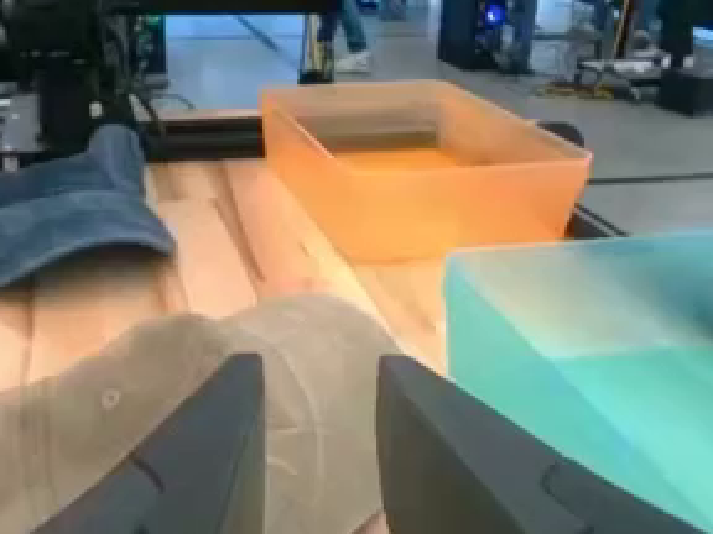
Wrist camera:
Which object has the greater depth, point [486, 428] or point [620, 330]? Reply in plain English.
Point [620, 330], it's more distant.
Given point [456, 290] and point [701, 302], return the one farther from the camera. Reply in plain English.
Point [701, 302] sits farther back.
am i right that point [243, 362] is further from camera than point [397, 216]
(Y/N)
N
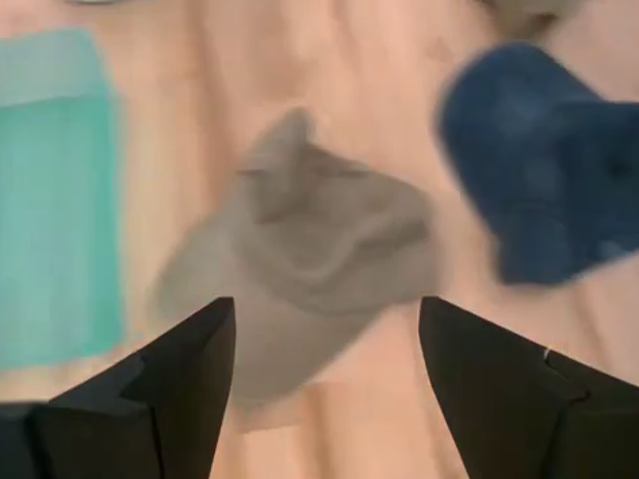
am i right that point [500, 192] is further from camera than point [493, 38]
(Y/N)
N
